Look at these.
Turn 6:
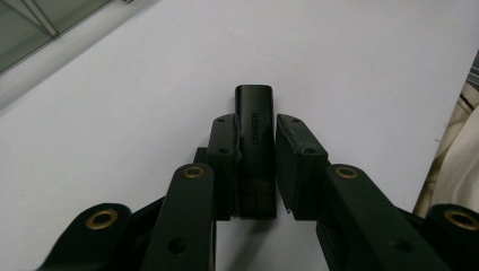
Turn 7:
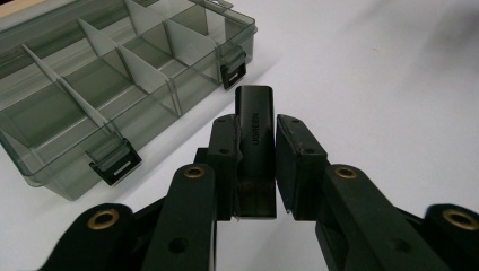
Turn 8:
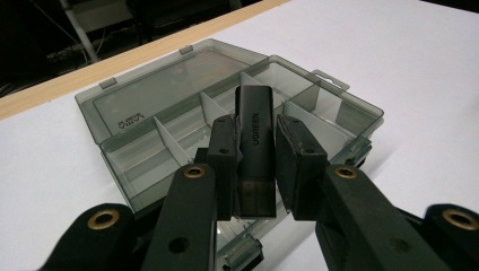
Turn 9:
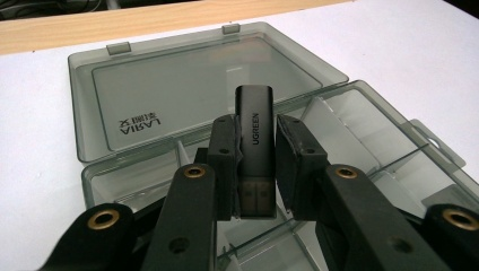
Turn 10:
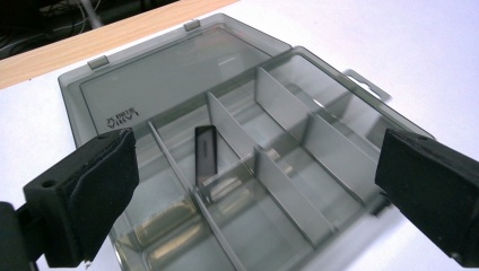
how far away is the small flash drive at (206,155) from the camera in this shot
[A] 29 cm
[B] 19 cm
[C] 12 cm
B
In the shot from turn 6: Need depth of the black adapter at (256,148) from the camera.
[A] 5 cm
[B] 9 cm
B
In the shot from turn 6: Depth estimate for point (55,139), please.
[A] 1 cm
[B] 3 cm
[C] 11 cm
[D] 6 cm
C
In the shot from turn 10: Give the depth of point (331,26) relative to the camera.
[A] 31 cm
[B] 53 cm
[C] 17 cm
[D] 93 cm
A
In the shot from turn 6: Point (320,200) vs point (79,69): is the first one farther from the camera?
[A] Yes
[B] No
B
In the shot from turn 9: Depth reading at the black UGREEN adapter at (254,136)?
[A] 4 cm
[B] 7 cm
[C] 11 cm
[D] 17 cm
C
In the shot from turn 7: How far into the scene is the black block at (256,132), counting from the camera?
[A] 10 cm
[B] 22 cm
A
